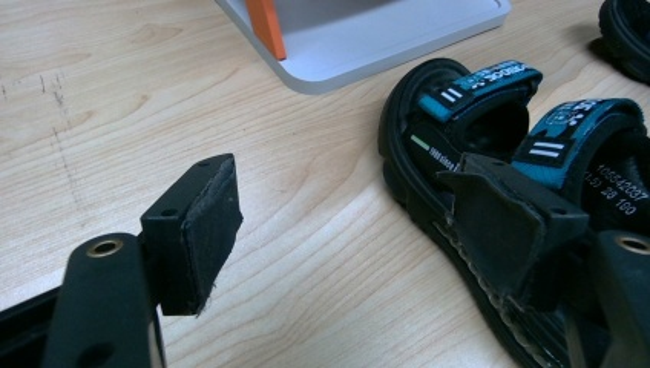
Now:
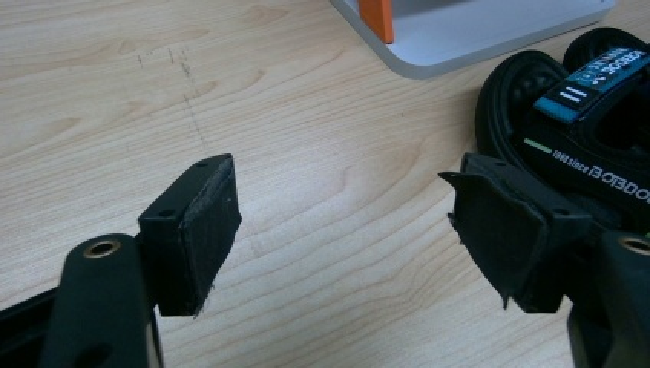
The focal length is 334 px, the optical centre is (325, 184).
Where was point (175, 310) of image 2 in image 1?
on the gripper
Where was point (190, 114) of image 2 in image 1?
[59, 149]
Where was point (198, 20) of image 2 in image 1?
[79, 43]
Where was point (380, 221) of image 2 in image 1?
[260, 252]
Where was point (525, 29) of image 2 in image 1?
[424, 38]
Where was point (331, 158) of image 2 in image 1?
hidden
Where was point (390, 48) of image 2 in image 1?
[282, 64]
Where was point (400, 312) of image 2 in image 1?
[273, 350]
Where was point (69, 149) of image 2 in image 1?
out of view
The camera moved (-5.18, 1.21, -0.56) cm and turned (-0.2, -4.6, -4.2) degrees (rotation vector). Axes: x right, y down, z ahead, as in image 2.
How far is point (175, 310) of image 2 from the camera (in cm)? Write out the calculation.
Same point in image 1: it moves with the camera, so can't triangulate
Depth ≈ 7.7 cm
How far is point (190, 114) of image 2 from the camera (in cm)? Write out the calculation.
Same point in image 1: (59, 149)
Lens distortion: small
With the camera's turn undone = (59, 149) rotated by (0.2, 4.6, 4.2) degrees = (103, 132)
Shift in x = 103 − 190 = -87 px
Pixels from centre = 103 − 325 = -222 px
Depth = (focal length × move right − pixels from centre × move ahead) / shift = (334 × (-5.18) − (-222) × (-0.56)) / (-87) = (-1730.12 − 124.32) / (-87) = -1854.44 / (-87) = 21.3 cm
